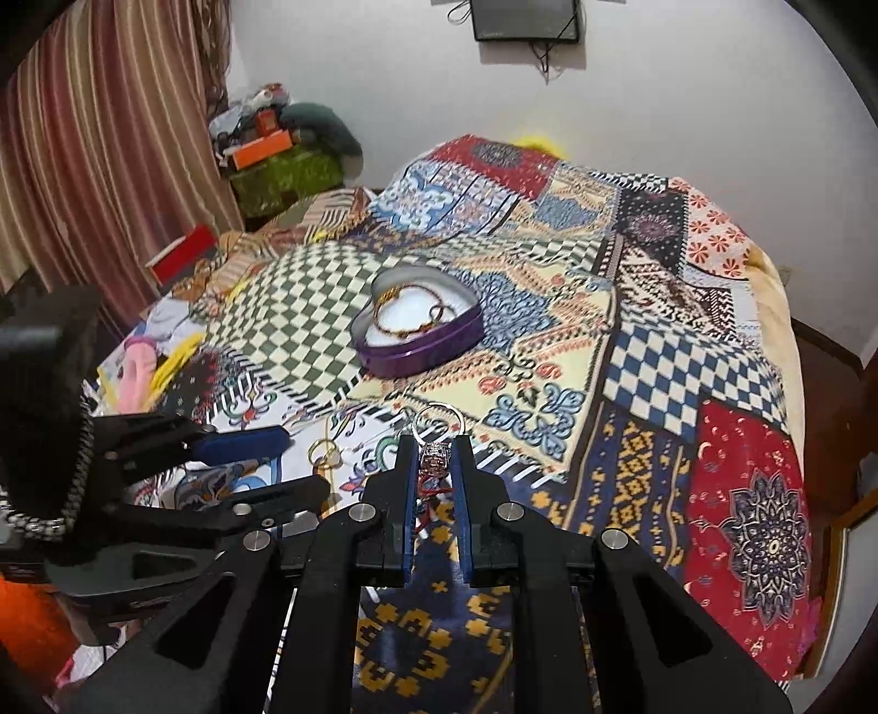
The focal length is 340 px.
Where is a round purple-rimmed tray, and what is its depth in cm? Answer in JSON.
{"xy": [416, 355], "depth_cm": 24.5}
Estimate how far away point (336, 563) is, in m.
0.062
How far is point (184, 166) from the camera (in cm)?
121.7
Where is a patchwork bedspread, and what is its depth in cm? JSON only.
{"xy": [620, 390], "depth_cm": 20.3}
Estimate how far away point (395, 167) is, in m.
1.502
